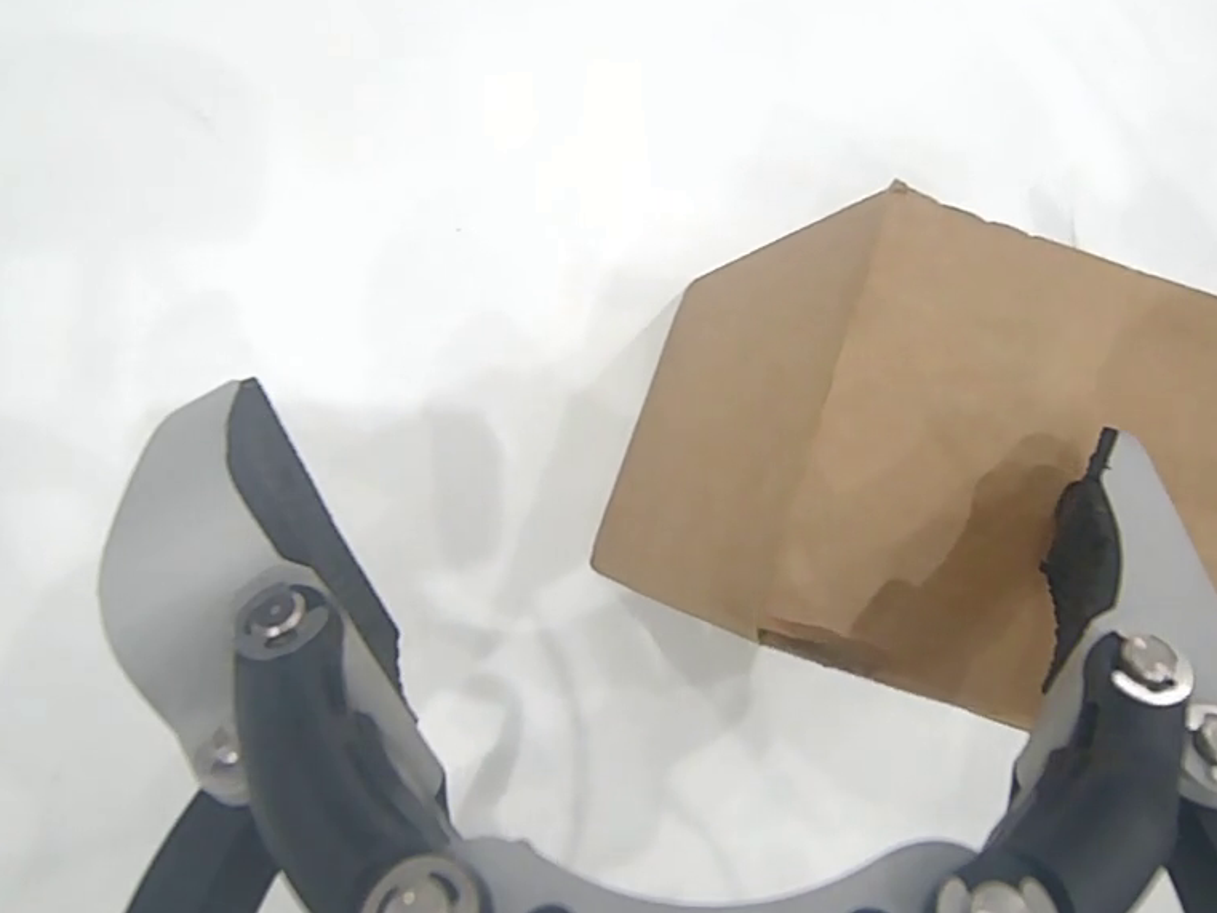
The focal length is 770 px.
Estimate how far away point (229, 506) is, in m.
0.076
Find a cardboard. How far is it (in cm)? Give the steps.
Pixel: (872, 411)
Edges: (885, 681), (1041, 238)
Apparent size = √((1041 - 885)² + (681 - 238)²) = 470 px
Actual size ≈ 8.0 cm
Depth = focal length × actual size / apparent size = 770 × 8.0 / 470 = 13.1 cm
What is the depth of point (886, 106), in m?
0.241
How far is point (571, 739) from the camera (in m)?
0.179
